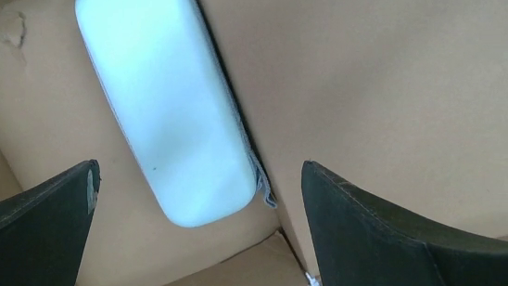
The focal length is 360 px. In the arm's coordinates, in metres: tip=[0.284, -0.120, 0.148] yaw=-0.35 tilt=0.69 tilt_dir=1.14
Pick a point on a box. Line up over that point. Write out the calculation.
Box: at (354, 11)
Where the gripper would land: (195, 129)
Gap right in the image ≈ 0.092 m
Gap up in the image ≈ 0.071 m
Image right, in the arm's axes = (cos(yaw), sin(yaw)) = (cos(-0.35), sin(-0.35)) = (0.939, -0.343)
Image up, in the arm's axes = (-sin(yaw), cos(yaw)) = (0.343, 0.939)
Move = gap right × image right + gap up × image up = 0.092 × (0.939, -0.343) + 0.071 × (0.343, 0.939) = (0.111, 0.035) m
New position = tip + move = (0.284, -0.120) + (0.111, 0.035) = (0.395, -0.085) m
Length of the move = √(0.111² + 0.035²) = 0.116 m
Lined up already (within 0.02 m)? 0.116 ≥ 0.02, so no
